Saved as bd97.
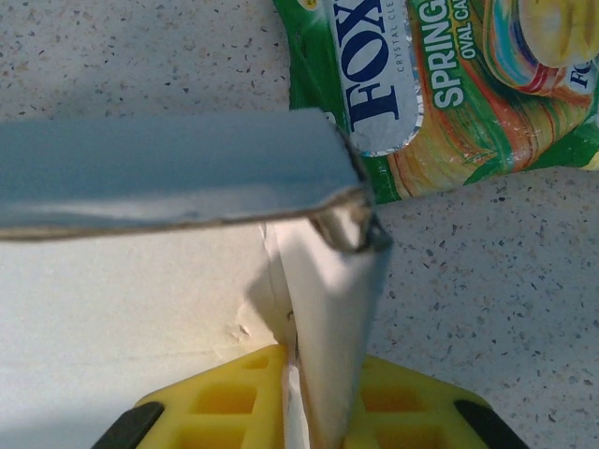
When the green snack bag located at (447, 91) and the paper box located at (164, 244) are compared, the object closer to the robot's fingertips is the paper box.
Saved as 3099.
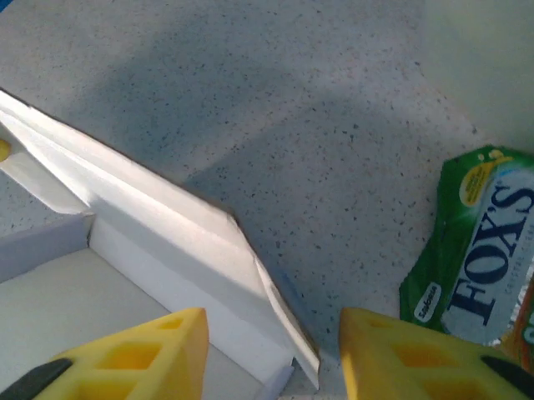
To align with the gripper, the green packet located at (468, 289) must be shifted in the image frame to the left.
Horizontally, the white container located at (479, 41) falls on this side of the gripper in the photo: right
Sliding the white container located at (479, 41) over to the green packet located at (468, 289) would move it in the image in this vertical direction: down.
